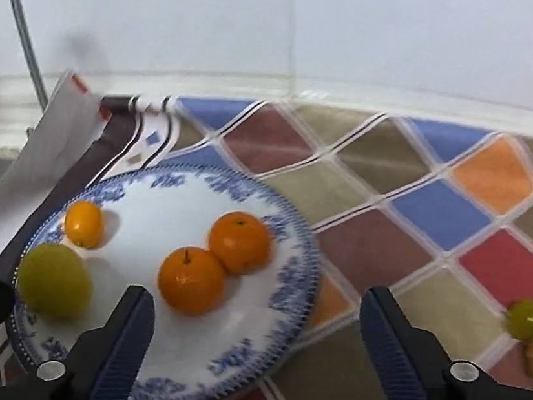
What does the round orange near (192, 277) measure across? I need it in centimetres. Digits only.
Answer: 4.0
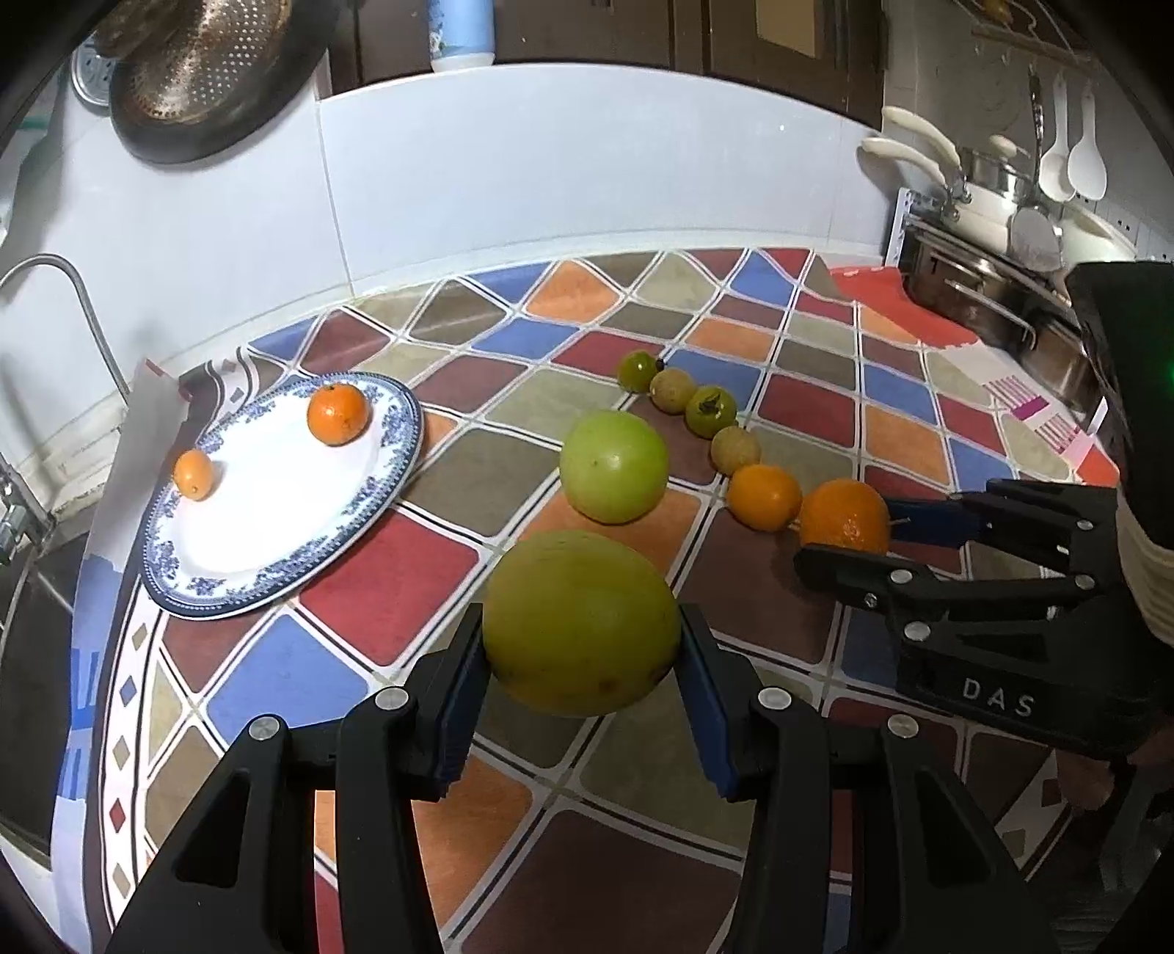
What does the large yellow-green fruit near (580, 624) measure across? I need it in centimetres. Digits only.
Answer: 4.6
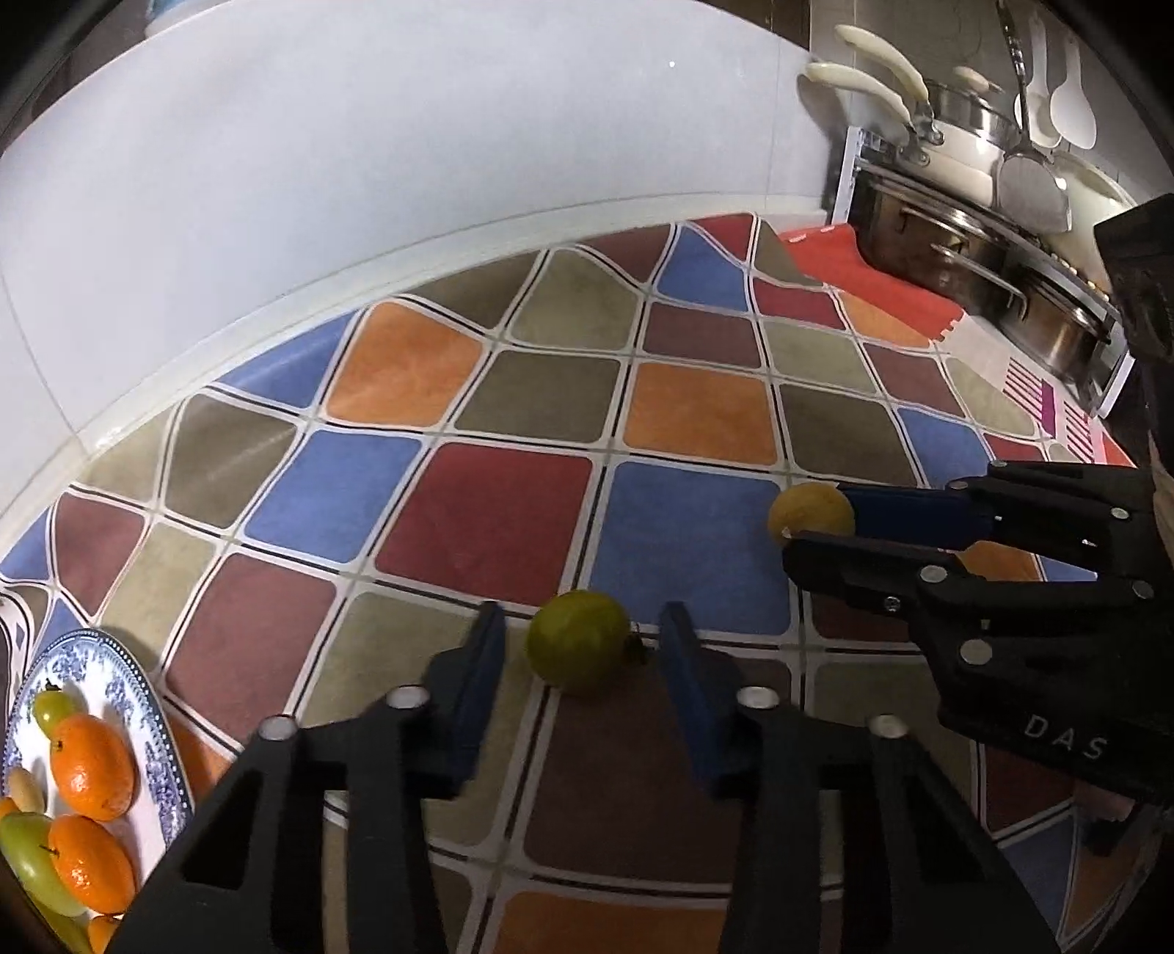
What does the green fruit near (577, 641) measure across? I need it in centimetres. Digits only.
Answer: 2.8
